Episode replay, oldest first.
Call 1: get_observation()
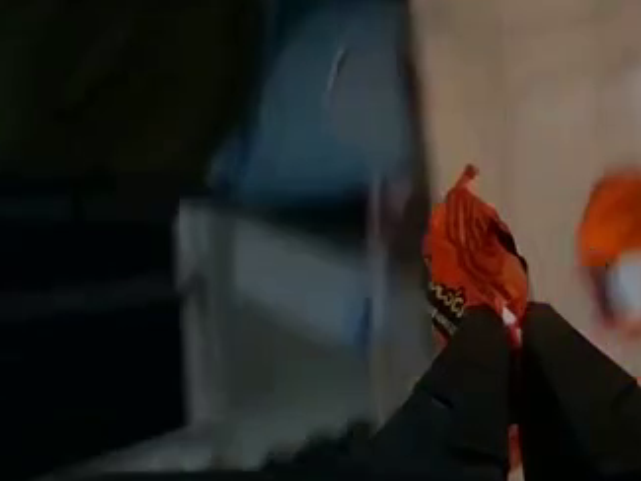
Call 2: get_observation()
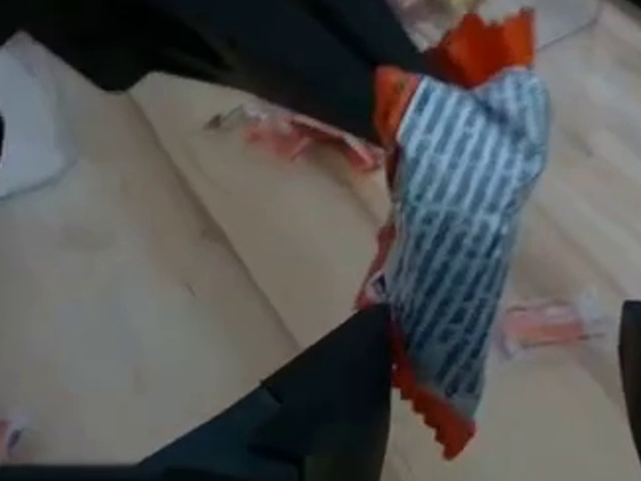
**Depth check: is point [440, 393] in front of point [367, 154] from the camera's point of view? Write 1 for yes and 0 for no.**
1

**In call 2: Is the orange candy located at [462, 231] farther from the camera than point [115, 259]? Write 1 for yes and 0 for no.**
0

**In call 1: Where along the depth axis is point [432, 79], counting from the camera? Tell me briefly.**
14.1 in, roughly.

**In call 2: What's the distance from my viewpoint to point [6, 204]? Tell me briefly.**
16.1 in or so.

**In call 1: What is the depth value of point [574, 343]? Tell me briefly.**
3.2 in, roughly.

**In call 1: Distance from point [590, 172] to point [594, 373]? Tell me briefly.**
Roughly 9.4 in.

